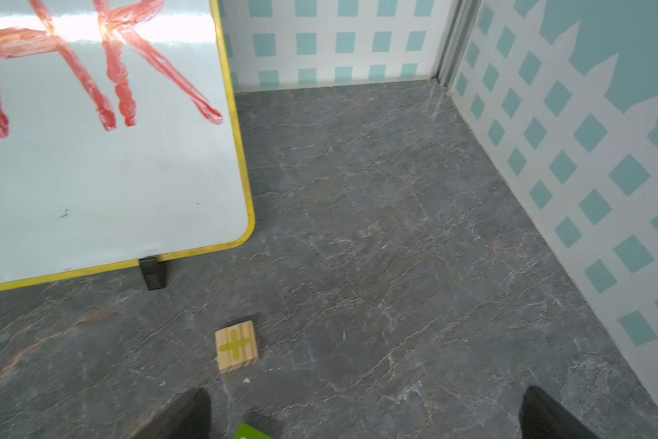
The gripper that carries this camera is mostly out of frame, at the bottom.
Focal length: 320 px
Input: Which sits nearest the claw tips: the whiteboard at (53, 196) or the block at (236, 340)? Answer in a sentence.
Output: The closer one is the block.
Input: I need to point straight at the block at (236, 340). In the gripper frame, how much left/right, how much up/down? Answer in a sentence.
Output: Shift 4.3 inches left and 4.0 inches down.
